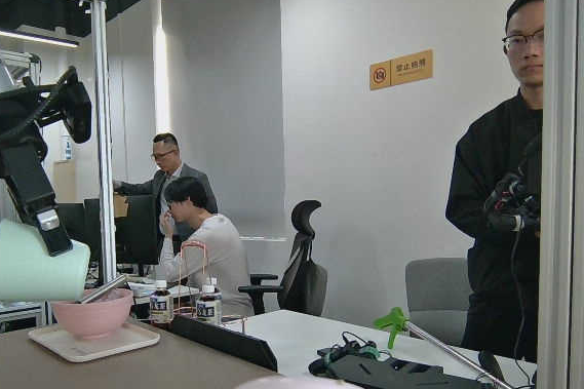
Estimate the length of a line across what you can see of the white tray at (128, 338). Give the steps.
Physical size: about 26.7 cm
Opposite edges: (41, 344), (158, 340)
Size in pixels = sqrt((158 - 41)^2 + (344 - 340)^2) = 117 px
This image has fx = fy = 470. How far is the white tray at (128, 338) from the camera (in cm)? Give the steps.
Distance = focal length * physical size / size in pixels = 470 * 26.7 / 117 = 107.3 cm
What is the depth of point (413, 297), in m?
2.365
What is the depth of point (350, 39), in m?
2.999
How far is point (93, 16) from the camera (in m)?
1.342
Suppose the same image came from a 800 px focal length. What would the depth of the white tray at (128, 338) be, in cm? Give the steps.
Distance = focal length * physical size / size in pixels = 800 * 26.7 / 117 = 182.6 cm
